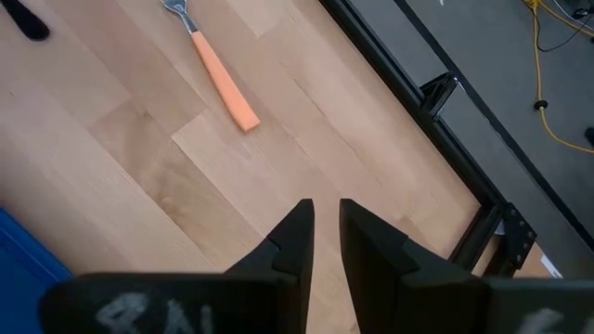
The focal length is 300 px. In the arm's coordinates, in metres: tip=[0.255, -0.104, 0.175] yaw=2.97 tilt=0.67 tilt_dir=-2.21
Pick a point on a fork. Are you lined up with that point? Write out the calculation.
Fork: at (220, 81)
Where the gripper would land if lowered straight down: (244, 229)
Gap right in the picture ≈ -0.028 m
Gap up in the picture ≈ 0.139 m
Picture right, in the arm's axes = (cos(yaw), sin(yaw)) = (cos(2.97), sin(2.97)) = (-0.985, 0.171)
Picture up, in the arm's axes = (-sin(yaw), cos(yaw)) = (-0.171, -0.985)
Move = gap right × picture right + gap up × picture up = -0.028 × (-0.985, 0.171) + 0.139 × (-0.171, -0.985) = (0.004, -0.142) m
Target = tip + move = (0.255, -0.104) + (0.004, -0.142) = (0.259, -0.246) m
Distance to move = √(0.004² + (-0.142)²) = 0.142 m
Lined up (within 0.02 m)? 0.142 ≥ 0.02, so no
